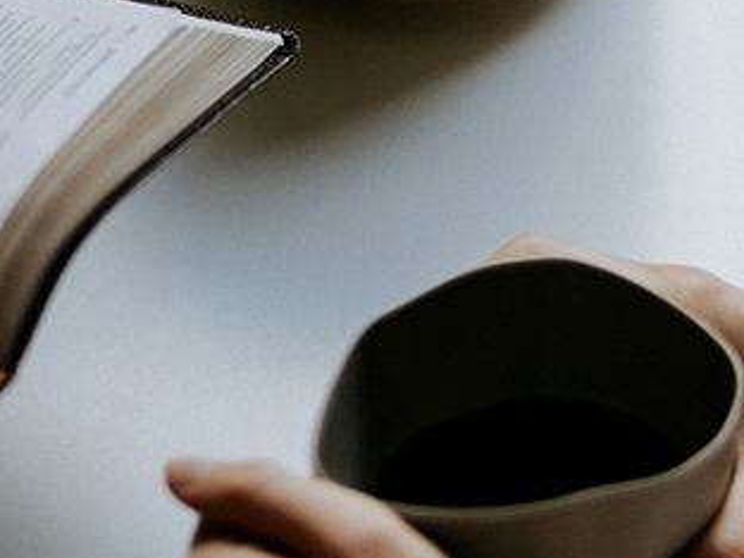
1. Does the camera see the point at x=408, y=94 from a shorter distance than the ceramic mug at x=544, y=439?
no
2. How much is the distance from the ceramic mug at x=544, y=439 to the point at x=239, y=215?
approx. 16 centimeters
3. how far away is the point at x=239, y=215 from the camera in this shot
approx. 102 centimeters
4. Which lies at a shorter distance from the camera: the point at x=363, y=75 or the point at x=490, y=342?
the point at x=490, y=342
